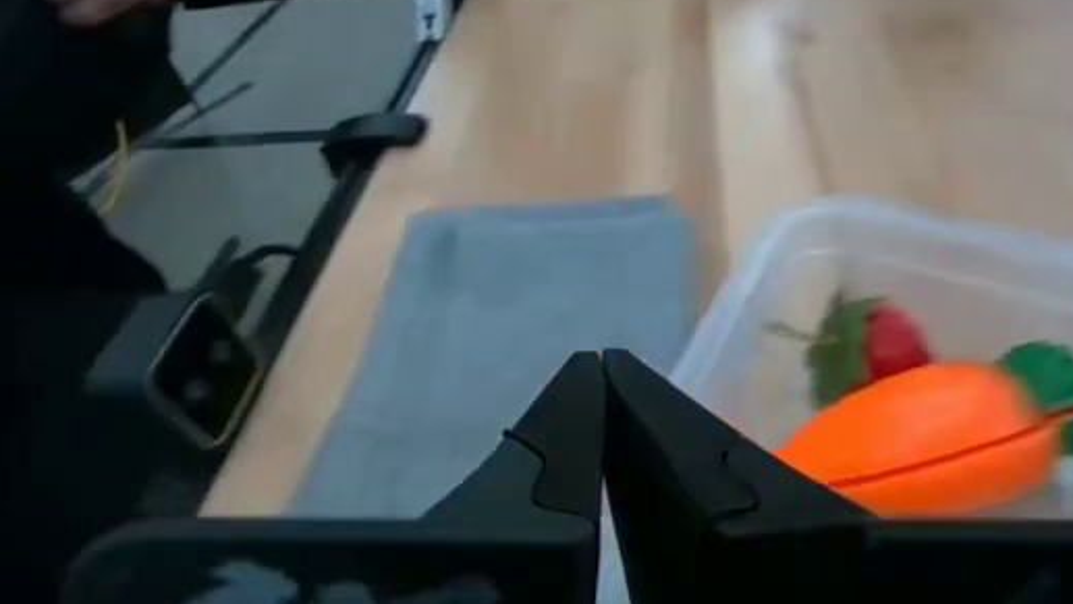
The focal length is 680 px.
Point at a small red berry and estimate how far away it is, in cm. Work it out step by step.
Location: (868, 343)
Endpoints: (809, 367), (908, 314)
Size in the image = sqrt((908 - 809)^2 + (367 - 314)^2) = 112 px
Physical size ≈ 3.5 cm
Distance = focal length * physical size / size in the image = 680 * 3.5 / 112 = 21.2 cm
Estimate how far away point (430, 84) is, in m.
0.416
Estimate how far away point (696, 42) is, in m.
0.396
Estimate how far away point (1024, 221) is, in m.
0.256
